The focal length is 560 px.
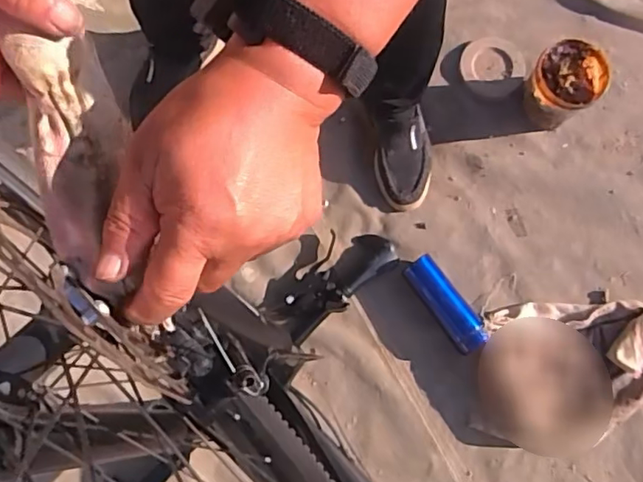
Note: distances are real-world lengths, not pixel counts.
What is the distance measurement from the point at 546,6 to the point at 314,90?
3.263ft

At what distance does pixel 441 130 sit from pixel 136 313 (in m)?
0.860

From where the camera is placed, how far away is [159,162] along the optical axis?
0.868ft

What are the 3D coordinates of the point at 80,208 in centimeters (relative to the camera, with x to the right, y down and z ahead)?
(-12.0, -1.6, 29.1)

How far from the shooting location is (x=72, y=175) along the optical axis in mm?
293

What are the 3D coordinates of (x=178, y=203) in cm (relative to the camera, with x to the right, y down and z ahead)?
(-6.5, -1.7, 26.0)

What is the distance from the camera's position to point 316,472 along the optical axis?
515 millimetres

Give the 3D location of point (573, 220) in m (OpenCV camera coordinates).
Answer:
(0.459, -0.037, 0.996)

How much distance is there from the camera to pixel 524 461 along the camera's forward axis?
907 mm

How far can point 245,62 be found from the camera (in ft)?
0.886

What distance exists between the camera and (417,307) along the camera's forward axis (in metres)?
0.949

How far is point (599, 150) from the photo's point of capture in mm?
1033

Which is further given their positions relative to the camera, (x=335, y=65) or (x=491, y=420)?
(x=491, y=420)

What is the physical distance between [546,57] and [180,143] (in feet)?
2.846

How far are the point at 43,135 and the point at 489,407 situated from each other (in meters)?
0.808

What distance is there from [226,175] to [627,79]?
104.5 centimetres

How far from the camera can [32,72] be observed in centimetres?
30.0

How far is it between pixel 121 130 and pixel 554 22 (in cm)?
101.6

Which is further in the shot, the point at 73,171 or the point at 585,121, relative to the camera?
the point at 585,121

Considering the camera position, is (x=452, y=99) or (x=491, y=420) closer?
(x=491, y=420)

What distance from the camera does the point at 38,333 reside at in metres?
0.295

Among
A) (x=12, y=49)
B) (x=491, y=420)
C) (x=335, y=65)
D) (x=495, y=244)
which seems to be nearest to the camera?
(x=335, y=65)

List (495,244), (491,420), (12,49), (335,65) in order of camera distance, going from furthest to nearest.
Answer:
(495,244) → (491,420) → (12,49) → (335,65)
